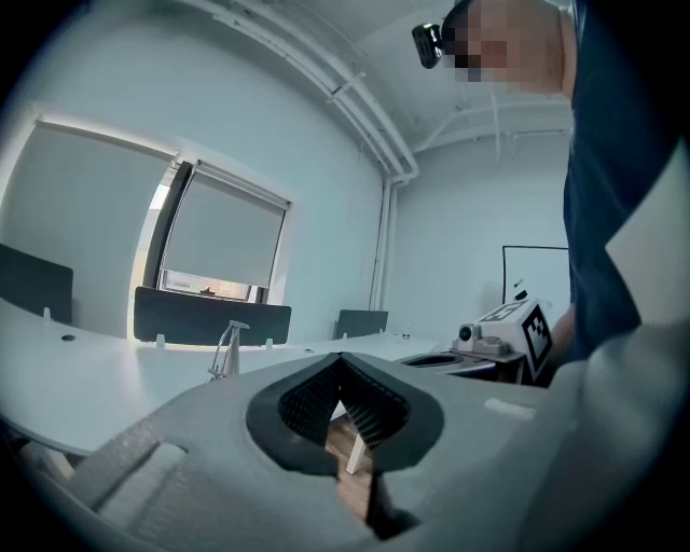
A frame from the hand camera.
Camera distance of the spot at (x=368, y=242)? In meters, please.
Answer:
1.731 meters
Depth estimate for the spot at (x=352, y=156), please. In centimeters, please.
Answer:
151.1 centimeters
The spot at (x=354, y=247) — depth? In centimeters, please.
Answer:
155.3 centimeters
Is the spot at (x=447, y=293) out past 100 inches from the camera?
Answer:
no
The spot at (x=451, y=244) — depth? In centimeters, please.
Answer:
159.9 centimeters
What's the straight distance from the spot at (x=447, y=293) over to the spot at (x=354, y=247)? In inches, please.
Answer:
43.7 inches
